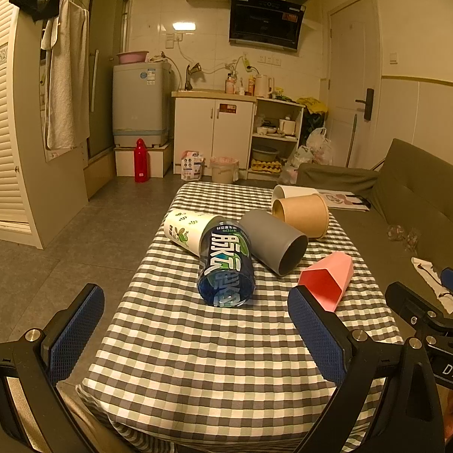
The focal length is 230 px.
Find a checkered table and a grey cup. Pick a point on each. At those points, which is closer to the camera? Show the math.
Checkered table: at (204, 359), depth ~ 20.8 cm
Grey cup: at (275, 241), depth ~ 30.7 cm
Compare the depths: 20.8 < 30.7
Closer to the camera: checkered table
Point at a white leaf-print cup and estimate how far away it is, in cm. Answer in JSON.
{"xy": [187, 229], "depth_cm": 33.6}
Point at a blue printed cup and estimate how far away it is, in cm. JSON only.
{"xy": [226, 265], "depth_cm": 24.5}
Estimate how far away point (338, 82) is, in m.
1.588
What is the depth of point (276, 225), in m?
0.324
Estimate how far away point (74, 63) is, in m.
1.029
